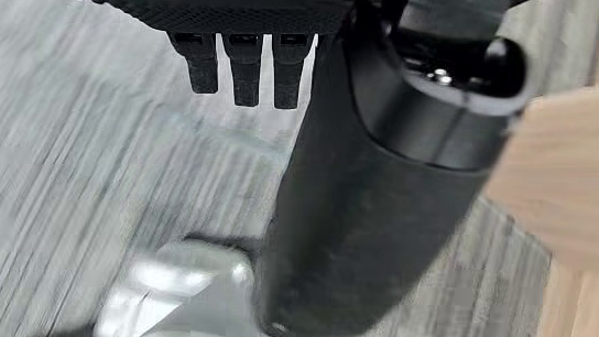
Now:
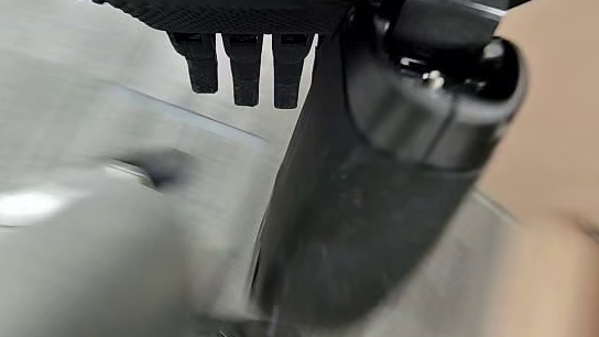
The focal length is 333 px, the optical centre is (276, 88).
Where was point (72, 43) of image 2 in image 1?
[157, 71]
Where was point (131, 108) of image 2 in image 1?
[211, 142]
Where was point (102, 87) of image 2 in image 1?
[185, 119]
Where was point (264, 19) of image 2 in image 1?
on the gripper
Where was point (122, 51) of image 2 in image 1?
hidden
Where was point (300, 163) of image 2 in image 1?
on the gripper
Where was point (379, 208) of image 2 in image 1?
on the gripper
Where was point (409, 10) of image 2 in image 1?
on the gripper
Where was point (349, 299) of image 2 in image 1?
on the gripper
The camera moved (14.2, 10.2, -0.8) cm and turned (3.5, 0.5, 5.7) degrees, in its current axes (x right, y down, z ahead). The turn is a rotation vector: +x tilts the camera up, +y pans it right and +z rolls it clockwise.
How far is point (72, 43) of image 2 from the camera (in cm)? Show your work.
Same point in image 1: (157, 71)
Lens distortion: small
With the camera's turn undone = (157, 71) rotated by (-3.5, -0.5, -5.7) degrees = (154, 103)
Shift in x = 154 - 72 = 82 px
Pixels from centre = 154 - 276 = -122 px
Depth = (focal length * move right - pixels from centre * move ahead) / shift = (333 * 14.2 - (-122) * (-0.8)) / 82 = (4728.6 - 97.6) / 82 = 4631 / 82 = 56.5 cm
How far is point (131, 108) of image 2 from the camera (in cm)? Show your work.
Same point in image 1: (211, 142)
Lens distortion: small
With the camera's turn undone = (211, 142) rotated by (-3.5, -0.5, -5.7) degrees = (214, 170)
Shift in x = 214 - 131 = 83 px
Pixels from centre = 214 - 276 = -62 px
Depth = (focal length * move right - pixels from centre * move ahead) / shift = (333 * 14.2 - (-62) * (-0.8)) / 83 = (4728.6 - 49.6) / 83 = 4679 / 83 = 56.4 cm
